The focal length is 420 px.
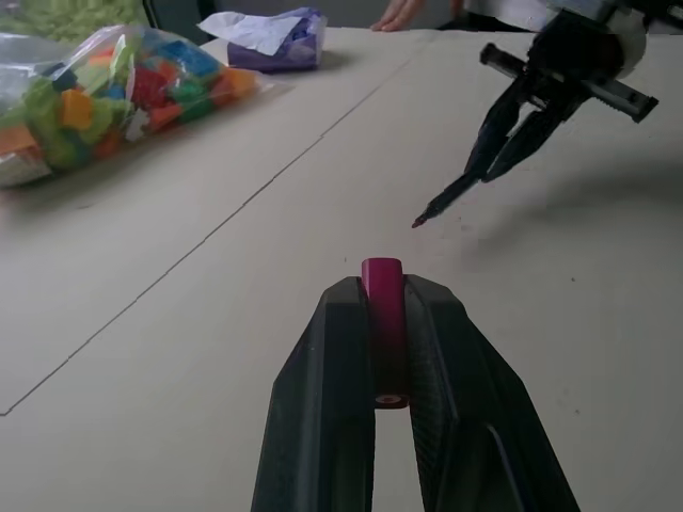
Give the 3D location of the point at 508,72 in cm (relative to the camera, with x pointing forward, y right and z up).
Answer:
(25.7, 10.3, 11.6)

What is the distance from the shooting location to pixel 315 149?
36.7 cm

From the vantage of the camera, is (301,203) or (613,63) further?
(301,203)

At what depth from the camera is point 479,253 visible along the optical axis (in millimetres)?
247

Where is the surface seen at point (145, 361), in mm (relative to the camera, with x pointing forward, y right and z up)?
(212, -101, -53)

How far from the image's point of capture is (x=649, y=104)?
212 mm

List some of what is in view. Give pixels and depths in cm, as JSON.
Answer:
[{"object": "cap", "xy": [381, 301], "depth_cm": 8.8}]

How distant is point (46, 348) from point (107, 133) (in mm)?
226

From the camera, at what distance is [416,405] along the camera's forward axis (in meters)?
0.077

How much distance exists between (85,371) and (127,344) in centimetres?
2.3

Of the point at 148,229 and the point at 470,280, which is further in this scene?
the point at 148,229

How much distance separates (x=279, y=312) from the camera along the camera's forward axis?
0.747 feet

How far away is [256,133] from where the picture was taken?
0.406 metres

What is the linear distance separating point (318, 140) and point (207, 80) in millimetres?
151

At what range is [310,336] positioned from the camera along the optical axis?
7.5 centimetres

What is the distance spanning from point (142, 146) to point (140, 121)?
0.083 feet

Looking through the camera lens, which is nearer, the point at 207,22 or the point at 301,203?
the point at 301,203

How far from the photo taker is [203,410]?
0.187 metres
